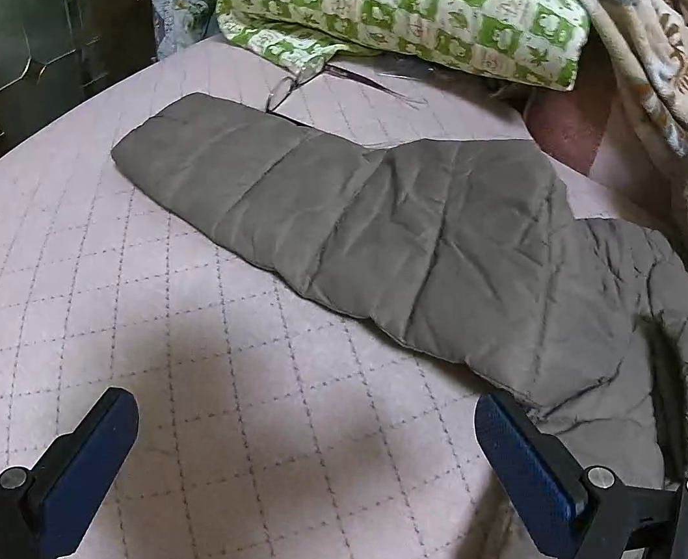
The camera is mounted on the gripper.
Operator: What's the distance to the surface at (212, 342) from the camera position?
Robot: 21.6 cm.
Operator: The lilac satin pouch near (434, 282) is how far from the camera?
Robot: I don't see any lilac satin pouch in this image.
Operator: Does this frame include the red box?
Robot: Nope.
Operator: distance camera the surface at (535, 168)
Robot: 23.9 cm.
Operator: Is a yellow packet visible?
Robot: Nope.
